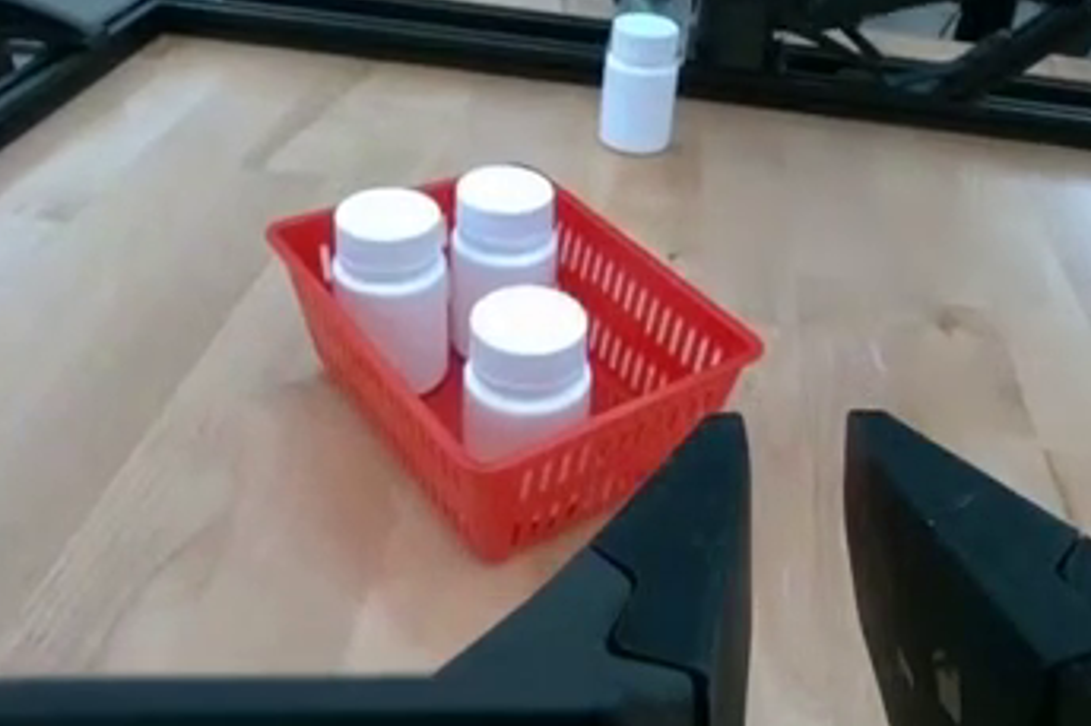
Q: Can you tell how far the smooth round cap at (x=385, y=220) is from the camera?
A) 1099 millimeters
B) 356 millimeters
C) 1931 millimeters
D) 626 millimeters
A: B)
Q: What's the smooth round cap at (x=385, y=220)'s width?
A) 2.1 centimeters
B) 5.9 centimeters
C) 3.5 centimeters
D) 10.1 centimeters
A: C)
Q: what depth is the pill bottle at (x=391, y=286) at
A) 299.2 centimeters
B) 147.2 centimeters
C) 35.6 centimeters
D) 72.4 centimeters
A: C)
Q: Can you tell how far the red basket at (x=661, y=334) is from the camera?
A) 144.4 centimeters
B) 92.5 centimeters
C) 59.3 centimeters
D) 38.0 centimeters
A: D)
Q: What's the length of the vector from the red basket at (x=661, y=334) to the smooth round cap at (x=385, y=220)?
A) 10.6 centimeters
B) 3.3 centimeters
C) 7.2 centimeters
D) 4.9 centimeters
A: A)
